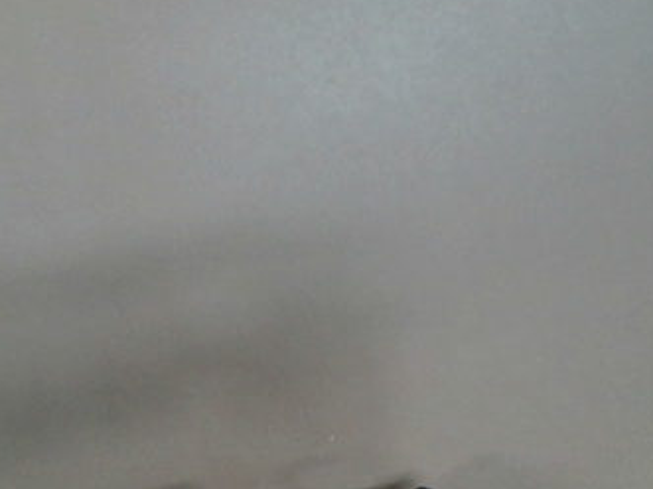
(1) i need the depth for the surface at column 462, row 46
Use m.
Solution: Approximately 0.583 m
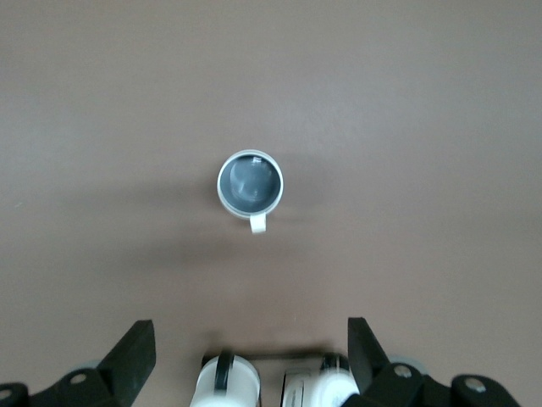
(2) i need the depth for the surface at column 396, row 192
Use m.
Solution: Approximately 0.507 m
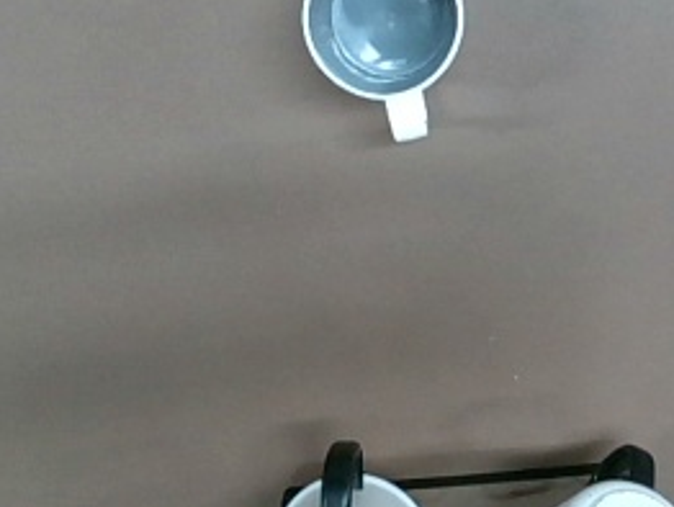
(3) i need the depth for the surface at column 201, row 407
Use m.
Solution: Approximately 0.661 m
